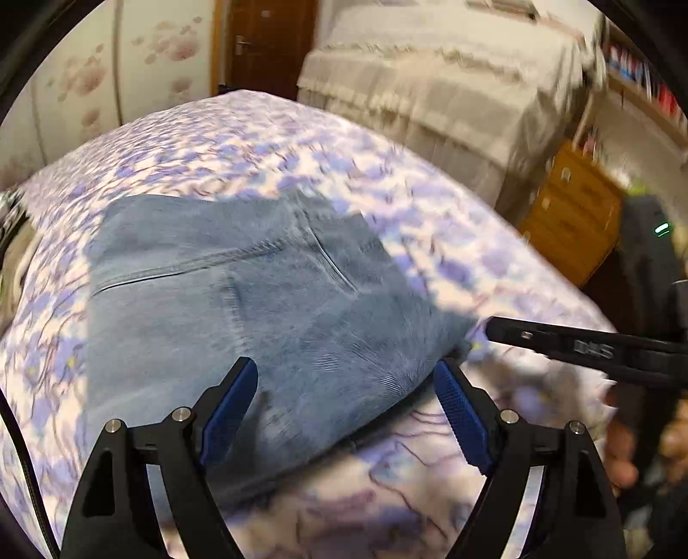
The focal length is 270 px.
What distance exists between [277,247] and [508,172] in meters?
0.866

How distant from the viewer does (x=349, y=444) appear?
0.527 ft

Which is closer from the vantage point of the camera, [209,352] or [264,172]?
[209,352]

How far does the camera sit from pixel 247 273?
0.199m

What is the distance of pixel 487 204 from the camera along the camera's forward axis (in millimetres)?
817

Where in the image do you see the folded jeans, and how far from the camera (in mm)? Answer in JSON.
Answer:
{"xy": [241, 300], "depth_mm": 180}

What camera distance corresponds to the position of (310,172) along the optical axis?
15.22 inches

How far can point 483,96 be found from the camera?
630 mm

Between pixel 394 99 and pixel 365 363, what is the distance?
1120mm

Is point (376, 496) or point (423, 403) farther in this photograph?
point (423, 403)

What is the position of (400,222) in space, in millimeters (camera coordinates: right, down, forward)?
(73, -87, 317)

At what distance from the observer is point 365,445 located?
16.1cm

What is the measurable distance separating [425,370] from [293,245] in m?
0.149

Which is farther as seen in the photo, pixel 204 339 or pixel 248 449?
pixel 204 339

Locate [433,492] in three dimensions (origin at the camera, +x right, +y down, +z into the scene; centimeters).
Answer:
(6.5, 14.3, 14.1)

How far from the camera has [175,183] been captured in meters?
0.338

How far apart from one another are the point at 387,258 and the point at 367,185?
172 millimetres

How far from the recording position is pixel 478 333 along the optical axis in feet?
0.763
